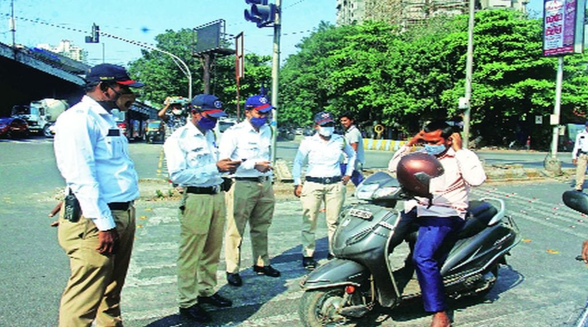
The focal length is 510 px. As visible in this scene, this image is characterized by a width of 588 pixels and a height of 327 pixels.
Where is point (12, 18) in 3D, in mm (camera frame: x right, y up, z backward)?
(-18374, 9440, -33312)

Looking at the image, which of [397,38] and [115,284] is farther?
[397,38]

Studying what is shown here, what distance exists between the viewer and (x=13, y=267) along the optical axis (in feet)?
17.9

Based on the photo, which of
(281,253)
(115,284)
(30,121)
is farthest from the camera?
(30,121)

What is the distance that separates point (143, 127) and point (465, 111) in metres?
40.9

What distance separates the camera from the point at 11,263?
5.60m

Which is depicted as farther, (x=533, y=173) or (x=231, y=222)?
(x=533, y=173)

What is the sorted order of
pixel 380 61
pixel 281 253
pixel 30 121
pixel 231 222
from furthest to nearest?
pixel 380 61
pixel 30 121
pixel 281 253
pixel 231 222

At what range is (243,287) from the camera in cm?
503

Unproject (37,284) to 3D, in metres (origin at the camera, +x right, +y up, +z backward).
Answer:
(-2.48, -1.17, -4.94)

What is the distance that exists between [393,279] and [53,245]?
4595mm

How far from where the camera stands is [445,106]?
3688 centimetres

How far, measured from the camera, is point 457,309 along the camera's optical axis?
14.9 ft

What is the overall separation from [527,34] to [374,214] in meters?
36.2

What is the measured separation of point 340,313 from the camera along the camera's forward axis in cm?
376

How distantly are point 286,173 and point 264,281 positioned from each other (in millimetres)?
7325

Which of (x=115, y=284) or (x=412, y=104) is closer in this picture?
(x=115, y=284)

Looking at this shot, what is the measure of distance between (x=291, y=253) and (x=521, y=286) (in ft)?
8.68

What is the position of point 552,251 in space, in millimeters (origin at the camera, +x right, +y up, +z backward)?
(3346, -1136, -6605)

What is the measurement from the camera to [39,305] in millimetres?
4379

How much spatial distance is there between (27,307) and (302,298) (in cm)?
238

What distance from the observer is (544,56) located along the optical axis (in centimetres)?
1680

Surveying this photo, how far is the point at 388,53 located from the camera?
42.5m
